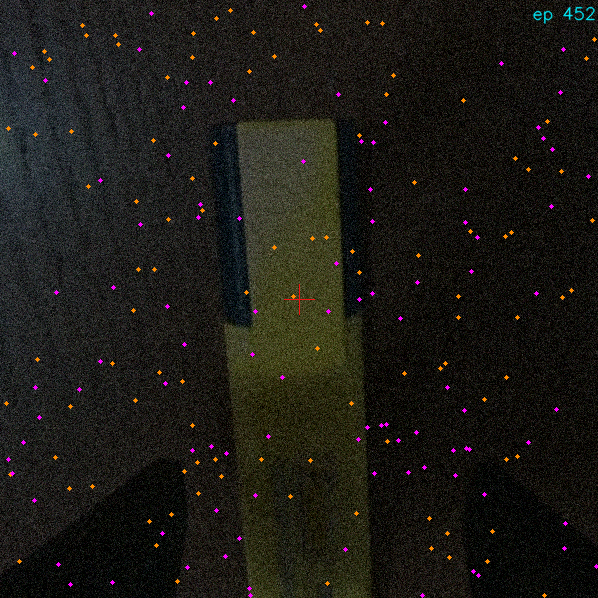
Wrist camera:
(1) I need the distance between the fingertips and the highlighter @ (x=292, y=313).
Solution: The highlighter @ (x=292, y=313) lies roughly 3.2 cm from the fingertips.
